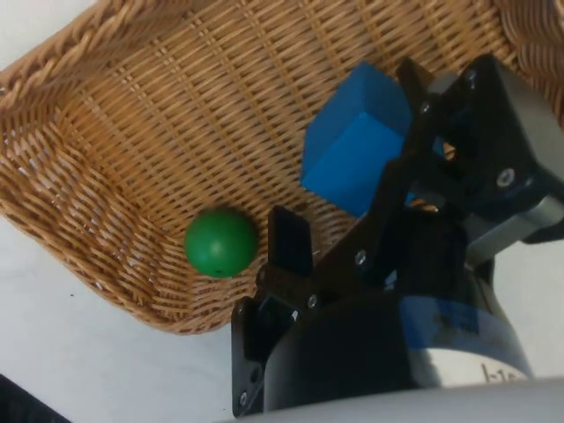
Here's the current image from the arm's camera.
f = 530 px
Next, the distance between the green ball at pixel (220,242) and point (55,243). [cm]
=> Somewhere around 9.5 cm.
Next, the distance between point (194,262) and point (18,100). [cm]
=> Somewhere around 12.7 cm.
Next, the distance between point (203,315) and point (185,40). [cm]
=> Somewhere around 17.1 cm.
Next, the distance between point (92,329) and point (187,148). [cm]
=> Somewhere around 23.0 cm.
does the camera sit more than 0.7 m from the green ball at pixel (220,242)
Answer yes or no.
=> no
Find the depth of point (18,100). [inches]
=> Approximately 10.2 in.
